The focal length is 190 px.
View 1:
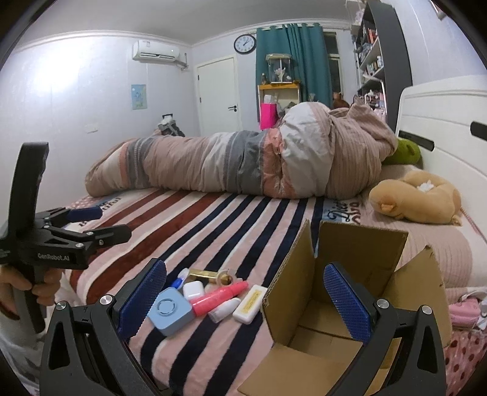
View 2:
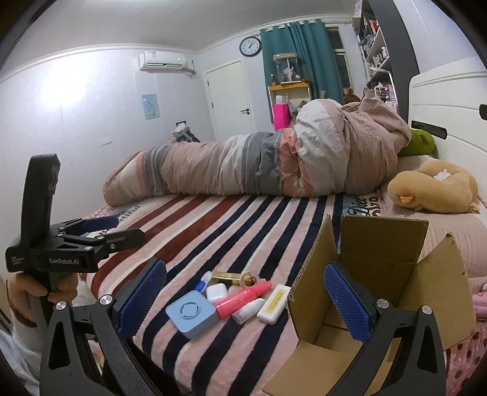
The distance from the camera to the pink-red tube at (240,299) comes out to 31.3cm.
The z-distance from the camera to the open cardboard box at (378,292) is 22.9cm.
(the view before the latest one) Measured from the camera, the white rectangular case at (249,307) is 29.8cm away.
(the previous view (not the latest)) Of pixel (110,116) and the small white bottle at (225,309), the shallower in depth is the small white bottle at (225,309).
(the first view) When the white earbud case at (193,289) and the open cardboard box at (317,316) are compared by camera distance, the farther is the white earbud case.
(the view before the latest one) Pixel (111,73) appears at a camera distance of 154.8cm.
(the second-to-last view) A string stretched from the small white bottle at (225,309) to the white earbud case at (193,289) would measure 8.3cm.
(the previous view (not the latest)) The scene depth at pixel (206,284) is 37.2cm.
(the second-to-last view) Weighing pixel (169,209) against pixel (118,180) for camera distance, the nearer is pixel (169,209).
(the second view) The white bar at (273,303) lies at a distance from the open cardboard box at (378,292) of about 18.7cm.
